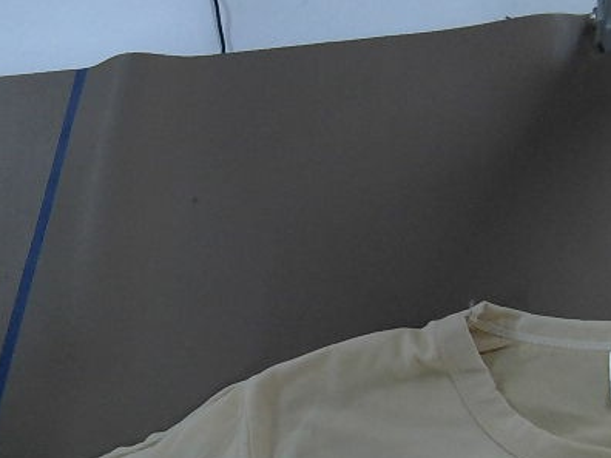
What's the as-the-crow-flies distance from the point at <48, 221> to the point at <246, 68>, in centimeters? Looks like 17.7cm.
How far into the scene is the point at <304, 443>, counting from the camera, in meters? I'd say 0.383m.
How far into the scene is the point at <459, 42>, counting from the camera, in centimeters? Depth: 46.2cm.
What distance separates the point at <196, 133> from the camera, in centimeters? Roughly 49.6cm.
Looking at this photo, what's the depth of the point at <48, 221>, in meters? 0.504m.
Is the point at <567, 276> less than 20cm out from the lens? No
